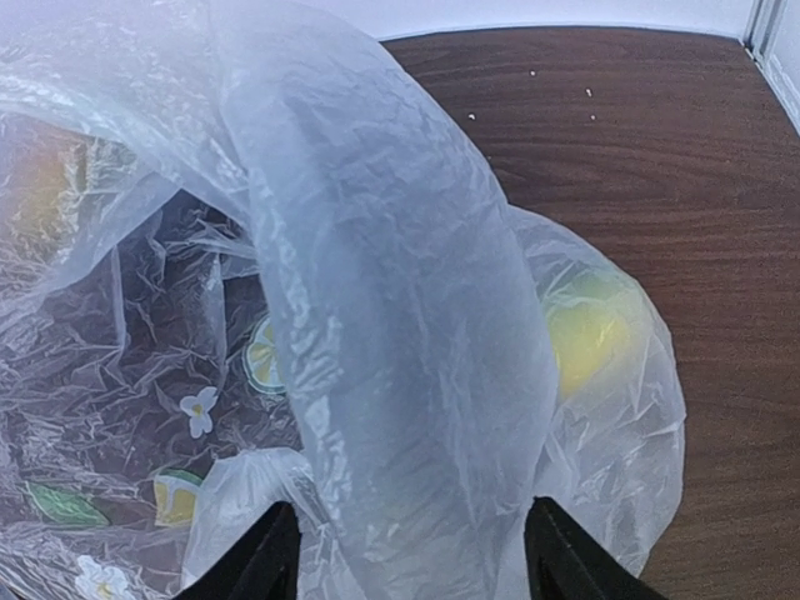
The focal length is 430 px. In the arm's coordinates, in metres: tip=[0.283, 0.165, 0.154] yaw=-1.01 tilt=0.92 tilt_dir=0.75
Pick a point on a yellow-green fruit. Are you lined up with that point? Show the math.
Yellow-green fruit: at (595, 313)
Where the gripper would land if it went straight down: (476, 510)
Offset right in the image ≈ 0.061 m
Offset up in the image ≈ 0.069 m
Image right, in the arm's axes = (cos(yaw), sin(yaw)) = (cos(-1.01), sin(-1.01)) = (0.532, -0.847)
Image up, in the arm's axes = (-sin(yaw), cos(yaw)) = (0.847, 0.532)
Move = offset right · image right + offset up · image up = 0.061 · (0.532, -0.847) + 0.069 · (0.847, 0.532) = (0.091, -0.015) m
Goal = tip + move = (0.283, 0.165) + (0.091, -0.015) = (0.374, 0.150) m
Distance to move = √(0.091² + (-0.015)²) = 0.092 m
Lined up (within 0.02 m)? 0.092 ≥ 0.02, so no
